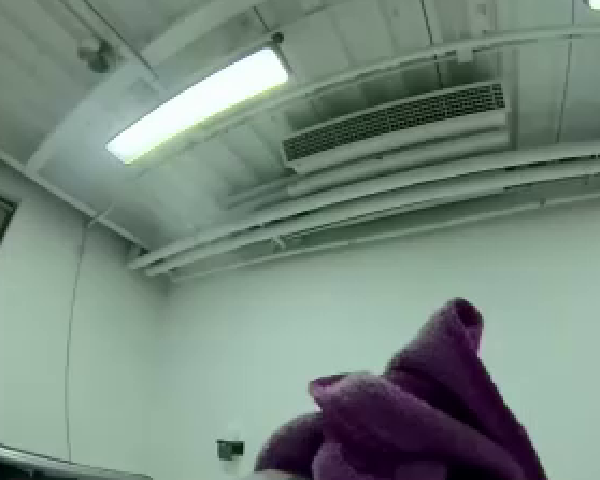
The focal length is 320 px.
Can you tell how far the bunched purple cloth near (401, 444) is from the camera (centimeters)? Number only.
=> 8
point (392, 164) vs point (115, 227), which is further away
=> point (115, 227)
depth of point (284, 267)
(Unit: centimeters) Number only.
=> 267
